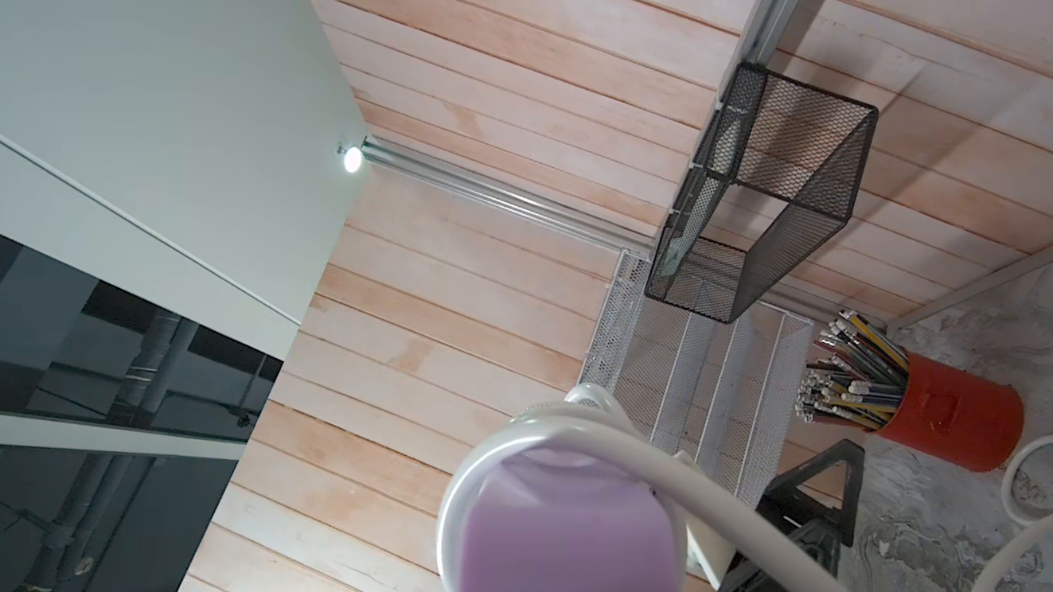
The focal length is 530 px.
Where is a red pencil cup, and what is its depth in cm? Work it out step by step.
Position in the image: (959, 417)
Endpoints: (904, 397), (1018, 438)
Size in the image = √((1018 - 904)² + (438 - 397)²) = 121 px
Real size ≈ 11.4 cm
Distance from the camera = focal length × real size / size in the image = 530 × 11.4 / 121 = 49.9 cm
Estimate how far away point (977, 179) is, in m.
0.550
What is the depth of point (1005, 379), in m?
0.559
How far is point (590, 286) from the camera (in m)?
0.909
